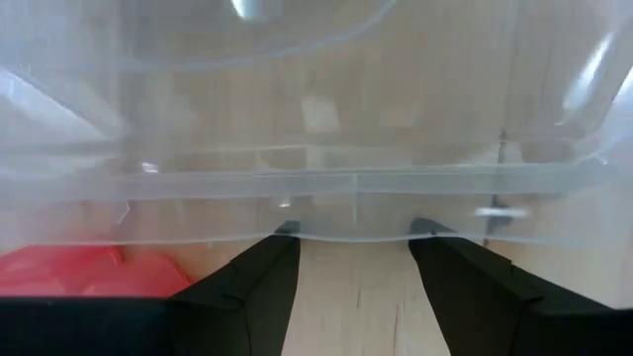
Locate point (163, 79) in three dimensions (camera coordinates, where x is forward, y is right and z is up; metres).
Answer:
(0.101, -0.049, 0.032)

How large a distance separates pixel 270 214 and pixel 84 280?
7.1 centimetres

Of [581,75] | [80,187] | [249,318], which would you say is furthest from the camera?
[80,187]

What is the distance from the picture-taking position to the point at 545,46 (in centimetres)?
8.8

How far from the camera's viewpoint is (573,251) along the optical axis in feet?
0.322

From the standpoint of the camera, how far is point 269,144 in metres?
0.102

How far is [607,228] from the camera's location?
0.097 m

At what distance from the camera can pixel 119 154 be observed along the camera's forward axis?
0.107 m

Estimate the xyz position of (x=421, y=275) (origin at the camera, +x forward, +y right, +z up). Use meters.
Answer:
(0.099, 0.032, -0.029)

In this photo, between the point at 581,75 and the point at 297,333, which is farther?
the point at 297,333

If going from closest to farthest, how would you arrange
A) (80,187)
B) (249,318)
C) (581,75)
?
(249,318), (581,75), (80,187)

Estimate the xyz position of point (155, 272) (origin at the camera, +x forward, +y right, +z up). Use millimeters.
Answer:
(112, -57, -32)

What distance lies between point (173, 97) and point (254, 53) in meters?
0.030

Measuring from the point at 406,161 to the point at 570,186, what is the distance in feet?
0.161

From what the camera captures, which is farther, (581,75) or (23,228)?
(23,228)

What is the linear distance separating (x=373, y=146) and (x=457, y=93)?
0.094ft

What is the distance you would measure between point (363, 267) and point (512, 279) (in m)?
0.049

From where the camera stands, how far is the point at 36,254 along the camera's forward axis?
0.377 feet

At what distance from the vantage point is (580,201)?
9.6cm

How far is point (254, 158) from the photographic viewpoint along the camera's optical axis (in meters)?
0.103

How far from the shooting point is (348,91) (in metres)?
0.096

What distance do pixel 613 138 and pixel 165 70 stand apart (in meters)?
0.136
